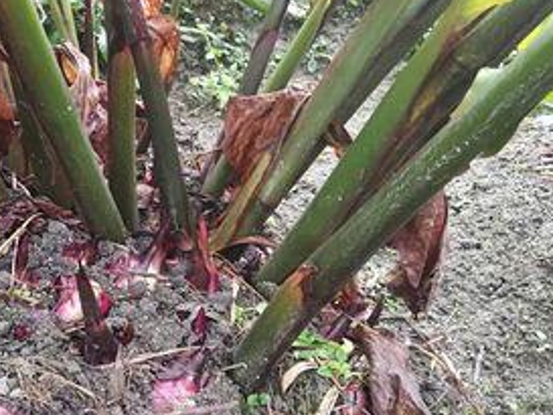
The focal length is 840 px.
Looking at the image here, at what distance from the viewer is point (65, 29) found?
4.05ft

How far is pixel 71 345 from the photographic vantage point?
0.91 meters

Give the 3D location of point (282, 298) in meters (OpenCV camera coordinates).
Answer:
(0.01, 0.10, 0.91)

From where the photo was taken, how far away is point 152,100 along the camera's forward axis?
1.05 metres

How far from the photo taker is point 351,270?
86 centimetres

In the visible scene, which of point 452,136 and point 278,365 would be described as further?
point 278,365

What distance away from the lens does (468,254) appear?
1.49 meters

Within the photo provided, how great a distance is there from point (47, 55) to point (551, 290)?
0.91 m

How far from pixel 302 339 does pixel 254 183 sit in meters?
0.21

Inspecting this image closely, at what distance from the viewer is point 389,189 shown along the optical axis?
83cm

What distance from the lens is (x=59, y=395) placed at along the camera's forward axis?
85 cm

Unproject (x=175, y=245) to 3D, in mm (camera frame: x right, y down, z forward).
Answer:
(-133, 50, 1096)

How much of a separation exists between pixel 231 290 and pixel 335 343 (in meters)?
0.15

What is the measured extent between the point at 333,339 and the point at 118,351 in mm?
285

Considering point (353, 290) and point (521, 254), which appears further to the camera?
point (521, 254)

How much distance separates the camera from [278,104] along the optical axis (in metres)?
1.10

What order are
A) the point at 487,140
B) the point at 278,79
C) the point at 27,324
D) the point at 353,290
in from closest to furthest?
the point at 487,140 < the point at 27,324 < the point at 353,290 < the point at 278,79

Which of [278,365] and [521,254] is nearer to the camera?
[278,365]

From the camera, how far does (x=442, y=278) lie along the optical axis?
1445 millimetres

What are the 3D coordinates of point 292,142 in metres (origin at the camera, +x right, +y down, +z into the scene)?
(0.02, -0.08, 1.07)

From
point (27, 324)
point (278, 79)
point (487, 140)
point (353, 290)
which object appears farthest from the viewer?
point (278, 79)

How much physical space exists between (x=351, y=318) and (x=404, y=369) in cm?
9

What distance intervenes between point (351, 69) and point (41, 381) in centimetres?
51
